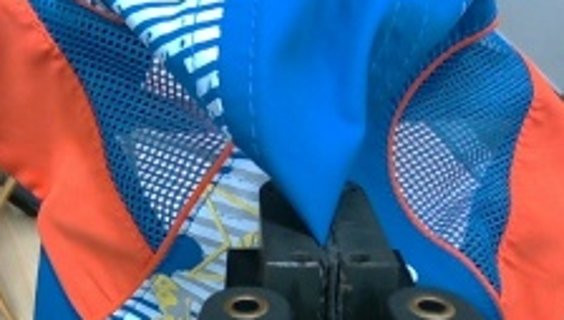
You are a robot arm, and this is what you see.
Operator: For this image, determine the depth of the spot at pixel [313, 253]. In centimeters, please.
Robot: 8.6 cm
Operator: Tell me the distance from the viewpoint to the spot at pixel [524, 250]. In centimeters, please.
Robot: 13.4 cm
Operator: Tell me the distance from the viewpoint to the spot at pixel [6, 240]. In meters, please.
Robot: 0.460 m
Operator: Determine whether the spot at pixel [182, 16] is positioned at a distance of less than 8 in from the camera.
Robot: yes
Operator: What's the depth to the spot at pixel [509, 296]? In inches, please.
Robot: 5.2 in
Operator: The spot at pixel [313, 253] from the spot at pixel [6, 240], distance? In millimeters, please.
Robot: 450 mm
